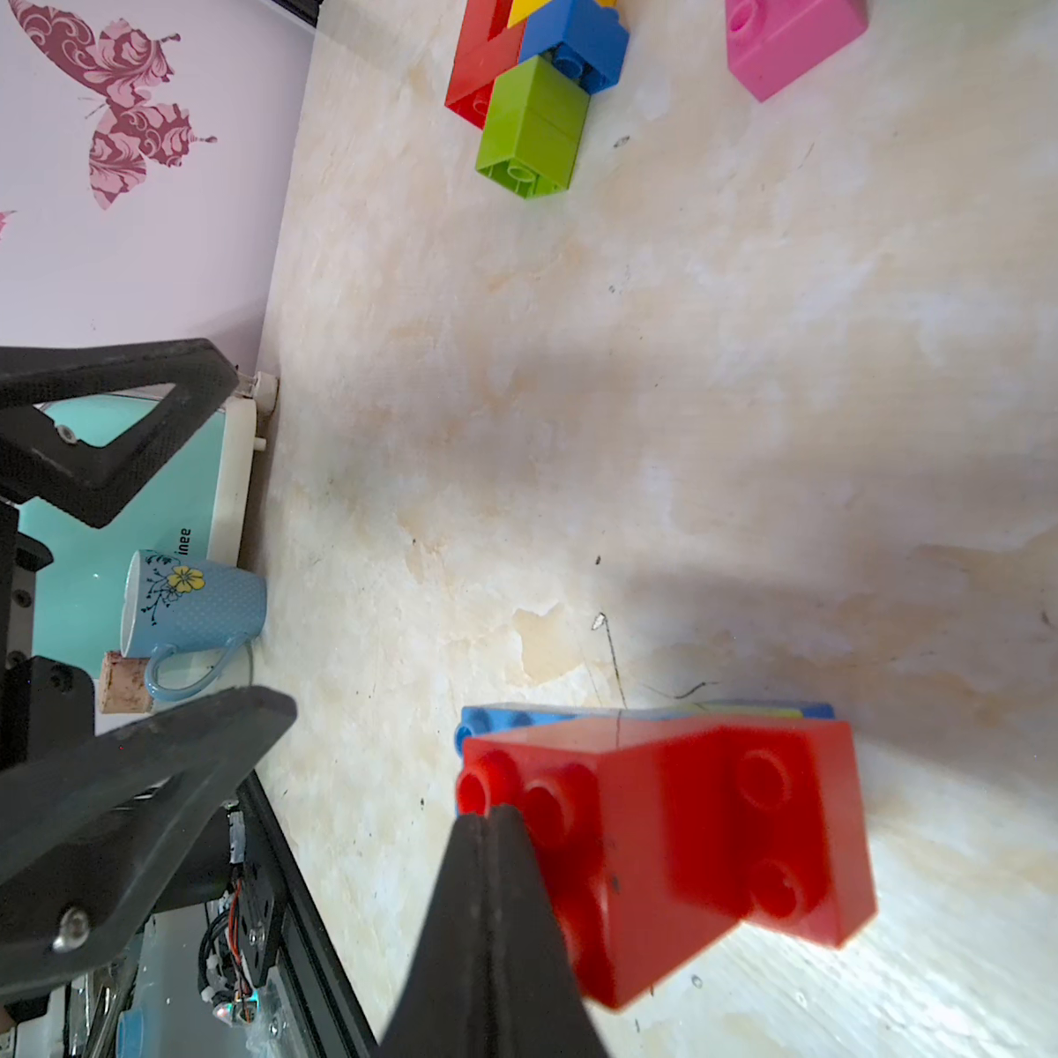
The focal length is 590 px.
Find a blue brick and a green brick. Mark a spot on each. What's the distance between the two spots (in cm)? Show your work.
Blue brick: pixel (573, 46), depth ≈ 23.5 cm
Green brick: pixel (538, 112), depth ≈ 25.0 cm
Gap across the image ≈ 2.0 cm
Depth gap = 25.0 - 23.5 = 1.5 cm
Distance = √(gap across the image² + depth gap²) = √(2.0² + 1.5²) = 2.5 cm
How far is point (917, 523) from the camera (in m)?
0.14
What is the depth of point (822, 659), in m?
0.16
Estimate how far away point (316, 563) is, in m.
0.45
